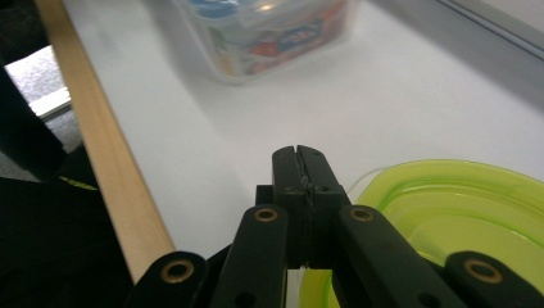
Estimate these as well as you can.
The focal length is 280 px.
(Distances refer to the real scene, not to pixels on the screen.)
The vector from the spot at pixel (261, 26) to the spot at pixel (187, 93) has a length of 77 mm.
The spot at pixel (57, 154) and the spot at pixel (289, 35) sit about 447 mm from each other.
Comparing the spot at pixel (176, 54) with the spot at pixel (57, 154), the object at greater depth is the spot at pixel (57, 154).
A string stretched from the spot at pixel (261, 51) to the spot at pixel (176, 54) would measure 83 mm.
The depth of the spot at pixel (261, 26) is 165 mm.
